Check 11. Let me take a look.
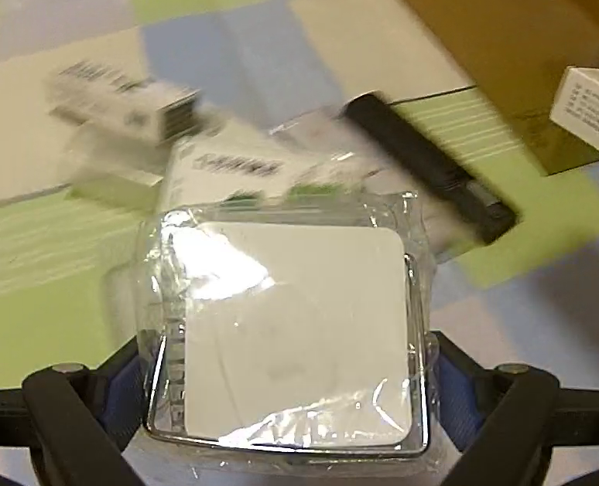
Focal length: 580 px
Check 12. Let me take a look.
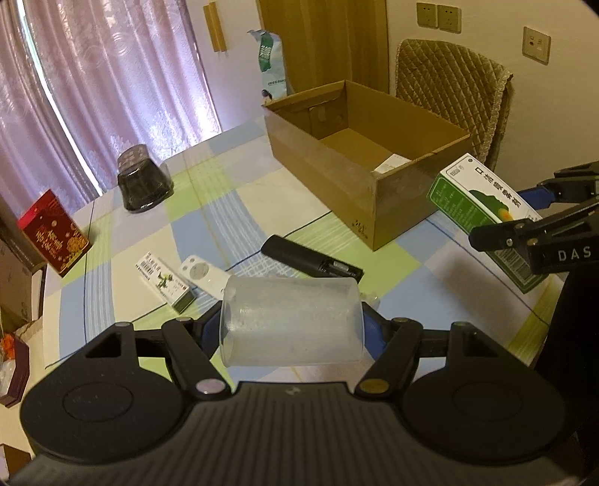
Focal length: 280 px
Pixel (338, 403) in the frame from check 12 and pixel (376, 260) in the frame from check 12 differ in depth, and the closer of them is pixel (338, 403) in the frame from check 12.
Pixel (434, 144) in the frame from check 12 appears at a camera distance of 16.8 inches.
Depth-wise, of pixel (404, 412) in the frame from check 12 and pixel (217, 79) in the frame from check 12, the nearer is pixel (404, 412) in the frame from check 12.
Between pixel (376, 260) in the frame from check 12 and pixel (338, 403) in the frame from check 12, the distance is 13.5 inches.
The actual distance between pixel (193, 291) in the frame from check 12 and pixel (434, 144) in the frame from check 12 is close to 18.5 inches.
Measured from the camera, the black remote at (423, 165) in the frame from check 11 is 15.4 inches away.
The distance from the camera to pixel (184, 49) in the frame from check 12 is 43.9 inches.
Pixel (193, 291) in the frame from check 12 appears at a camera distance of 15.5 inches.
